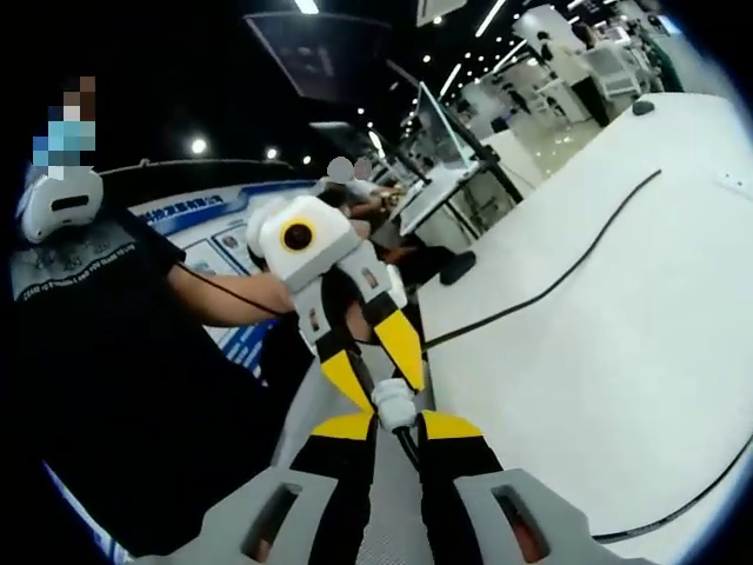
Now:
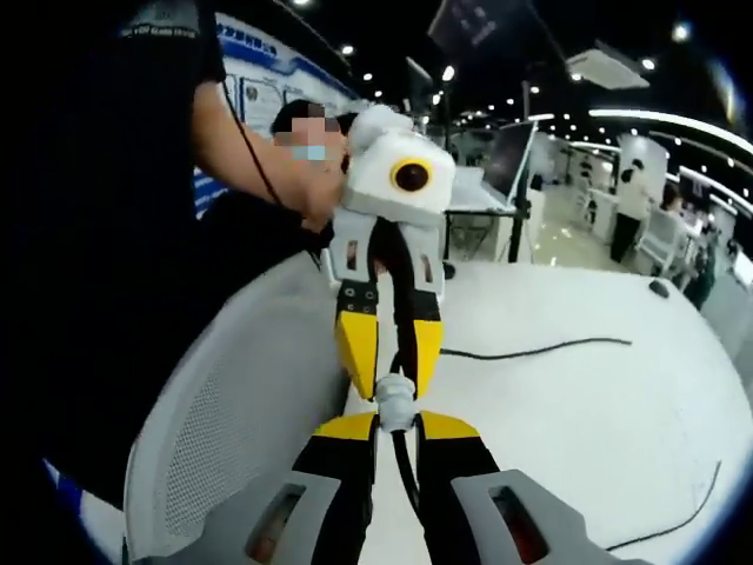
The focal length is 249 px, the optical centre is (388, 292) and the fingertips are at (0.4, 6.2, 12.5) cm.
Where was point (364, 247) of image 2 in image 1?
[319, 307]
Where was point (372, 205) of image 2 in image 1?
[303, 275]
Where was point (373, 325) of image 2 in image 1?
[344, 358]
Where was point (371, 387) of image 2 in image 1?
[368, 403]
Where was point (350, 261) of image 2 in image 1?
[314, 326]
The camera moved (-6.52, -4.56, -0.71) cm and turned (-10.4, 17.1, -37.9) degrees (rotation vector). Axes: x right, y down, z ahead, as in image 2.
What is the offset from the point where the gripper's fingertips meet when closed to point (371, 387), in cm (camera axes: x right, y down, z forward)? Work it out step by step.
In image 1: (368, 403)
Lens distortion: small
Corrected for the turn = (368, 403) rotated by (10.4, -17.1, 37.9) degrees = (242, 303)
Parallax in x = 242 − 371 = -129 px
Pixels from centre = 242 − 388 = -146 px
Depth = (focal length × move right − pixels from centre × move ahead) / parallax = (249 × (-6.52) − (-146) × (-0.71)) / (-129) = (-1623.48 − 103.66) / (-129) = -1727.14 / (-129) = 13.4 cm
Right of the camera ≈ -1.0 cm
Down from the camera ≈ 5.4 cm
Offset = (right, down, depth) − fingertips = (-1.0, 5.4, 13.4) − (0.4, 6.2, 12.5) = (-1.4, -0.8, 0.9) cm
Is that point where the fingertips would close? maybe
